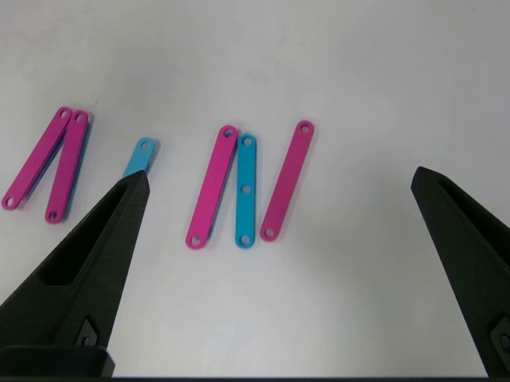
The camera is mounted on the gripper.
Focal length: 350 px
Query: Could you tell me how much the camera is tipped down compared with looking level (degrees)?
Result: 73
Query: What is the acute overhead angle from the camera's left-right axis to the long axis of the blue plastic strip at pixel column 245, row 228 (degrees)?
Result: 89
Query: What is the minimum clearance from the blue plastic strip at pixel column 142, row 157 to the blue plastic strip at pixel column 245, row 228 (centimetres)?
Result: 9
